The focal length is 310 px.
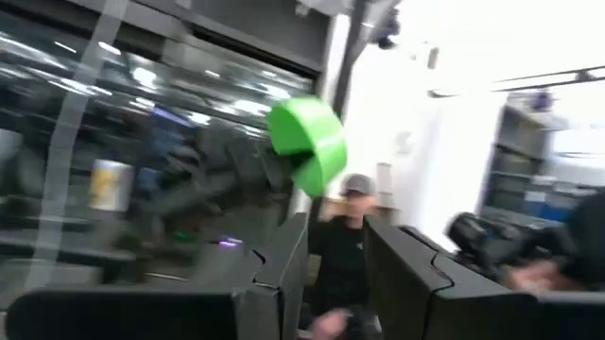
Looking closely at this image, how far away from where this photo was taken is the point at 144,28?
306.7 centimetres

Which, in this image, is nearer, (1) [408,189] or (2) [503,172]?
(1) [408,189]

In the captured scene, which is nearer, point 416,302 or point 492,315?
point 492,315

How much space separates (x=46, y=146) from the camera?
2775 millimetres

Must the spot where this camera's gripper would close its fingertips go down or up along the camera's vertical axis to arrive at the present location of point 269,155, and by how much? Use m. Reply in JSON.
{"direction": "up", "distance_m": 0.042}

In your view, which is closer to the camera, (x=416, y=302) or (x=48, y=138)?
(x=416, y=302)

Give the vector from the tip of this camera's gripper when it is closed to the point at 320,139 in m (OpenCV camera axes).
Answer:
(0.009, -0.061, 0.267)

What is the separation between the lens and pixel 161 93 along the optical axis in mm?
3267

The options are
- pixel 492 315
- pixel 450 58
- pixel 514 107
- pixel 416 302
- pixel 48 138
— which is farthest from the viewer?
pixel 514 107

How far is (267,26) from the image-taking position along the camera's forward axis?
352.8 cm

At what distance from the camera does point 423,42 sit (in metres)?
3.404

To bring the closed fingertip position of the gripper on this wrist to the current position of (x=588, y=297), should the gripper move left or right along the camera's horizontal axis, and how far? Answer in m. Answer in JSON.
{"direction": "right", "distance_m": 0.022}

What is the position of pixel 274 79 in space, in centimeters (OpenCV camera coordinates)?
(-37.6, -114.2, 373.2)

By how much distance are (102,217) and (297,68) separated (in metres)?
3.014

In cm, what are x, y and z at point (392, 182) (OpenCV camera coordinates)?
(100.0, 10.8, 350.6)

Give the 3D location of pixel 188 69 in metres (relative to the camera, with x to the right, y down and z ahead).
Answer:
(-1.286, -1.144, 3.352)

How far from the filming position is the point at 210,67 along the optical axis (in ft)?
11.316

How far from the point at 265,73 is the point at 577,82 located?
2.928m

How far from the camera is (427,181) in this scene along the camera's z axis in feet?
11.634

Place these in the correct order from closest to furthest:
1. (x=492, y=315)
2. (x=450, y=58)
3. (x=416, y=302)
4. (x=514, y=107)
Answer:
1. (x=492, y=315)
2. (x=416, y=302)
3. (x=450, y=58)
4. (x=514, y=107)

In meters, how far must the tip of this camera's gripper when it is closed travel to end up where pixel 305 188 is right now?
0.302

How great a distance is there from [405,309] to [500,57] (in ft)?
11.762

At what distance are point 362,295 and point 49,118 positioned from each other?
316.8cm

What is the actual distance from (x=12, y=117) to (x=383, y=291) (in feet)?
12.148

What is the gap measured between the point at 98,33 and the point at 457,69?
11.918 ft

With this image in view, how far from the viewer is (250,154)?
358 mm

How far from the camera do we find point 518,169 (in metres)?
4.594
